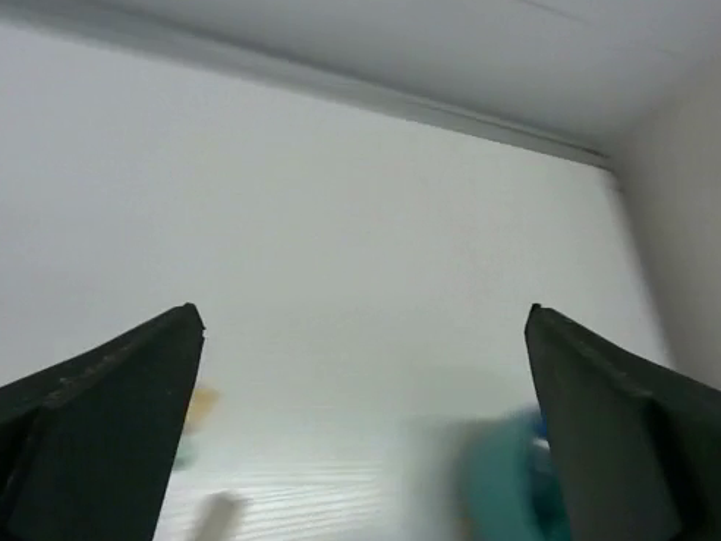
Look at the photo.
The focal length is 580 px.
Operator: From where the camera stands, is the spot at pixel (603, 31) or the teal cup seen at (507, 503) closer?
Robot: teal cup seen at (507, 503)
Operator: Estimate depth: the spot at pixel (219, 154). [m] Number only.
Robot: 0.537
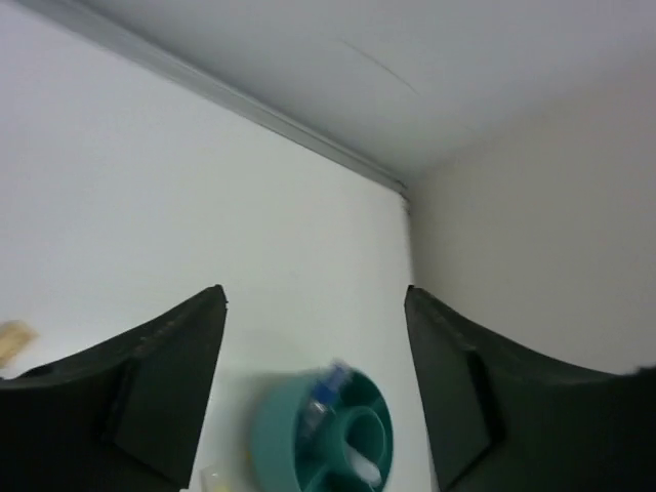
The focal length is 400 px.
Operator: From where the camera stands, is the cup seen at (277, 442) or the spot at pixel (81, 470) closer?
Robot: spot at pixel (81, 470)
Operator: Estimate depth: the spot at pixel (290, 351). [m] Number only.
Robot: 0.508
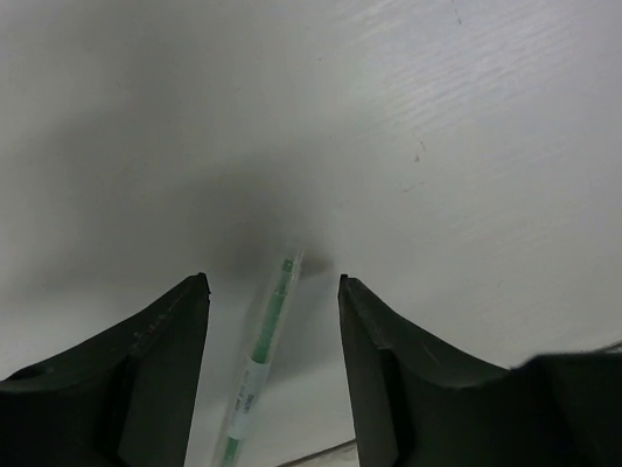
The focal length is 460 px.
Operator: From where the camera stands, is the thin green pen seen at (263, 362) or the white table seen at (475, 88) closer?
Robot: white table
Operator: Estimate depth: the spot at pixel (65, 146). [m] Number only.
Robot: 0.129
